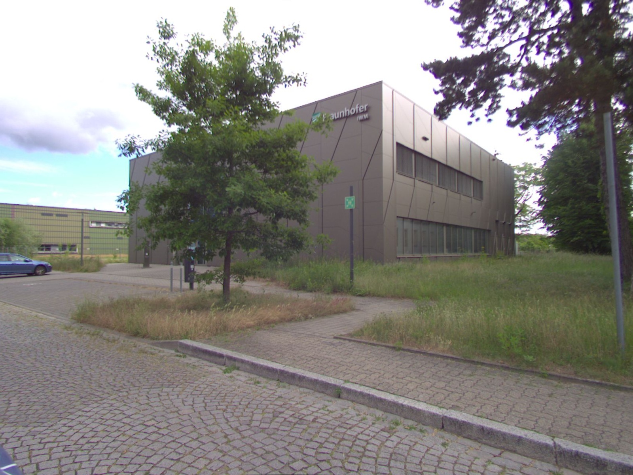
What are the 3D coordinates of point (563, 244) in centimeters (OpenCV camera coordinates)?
(2677, 68, 4483)

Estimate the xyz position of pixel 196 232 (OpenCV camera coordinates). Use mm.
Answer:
(-2564, -98, 8306)

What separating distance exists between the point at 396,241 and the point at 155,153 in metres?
15.1

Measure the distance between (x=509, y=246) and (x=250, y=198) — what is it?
4033 centimetres

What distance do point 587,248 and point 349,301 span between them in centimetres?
4129

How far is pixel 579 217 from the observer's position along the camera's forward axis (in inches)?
1707

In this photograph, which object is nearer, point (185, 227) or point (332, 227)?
point (185, 227)

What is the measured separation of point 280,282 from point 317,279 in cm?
191

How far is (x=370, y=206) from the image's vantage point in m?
21.2

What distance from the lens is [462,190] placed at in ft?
103

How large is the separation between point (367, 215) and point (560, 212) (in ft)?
106

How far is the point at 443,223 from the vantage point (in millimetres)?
27463

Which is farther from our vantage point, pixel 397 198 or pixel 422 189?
pixel 422 189

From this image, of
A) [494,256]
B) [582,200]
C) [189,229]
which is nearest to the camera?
[189,229]

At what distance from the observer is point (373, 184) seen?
69.4 ft

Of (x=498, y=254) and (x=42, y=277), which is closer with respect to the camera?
(x=42, y=277)

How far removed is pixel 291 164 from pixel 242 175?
1.44 m

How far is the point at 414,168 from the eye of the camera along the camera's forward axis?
24356 millimetres

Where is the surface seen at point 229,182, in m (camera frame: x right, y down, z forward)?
(-1.87, -1.15, 8.39)

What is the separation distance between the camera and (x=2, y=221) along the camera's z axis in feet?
203

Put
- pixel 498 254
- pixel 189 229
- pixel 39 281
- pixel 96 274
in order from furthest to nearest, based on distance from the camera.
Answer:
pixel 498 254, pixel 96 274, pixel 39 281, pixel 189 229

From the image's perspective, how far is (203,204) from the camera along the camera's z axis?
1005 cm

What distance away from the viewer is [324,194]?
1016 cm
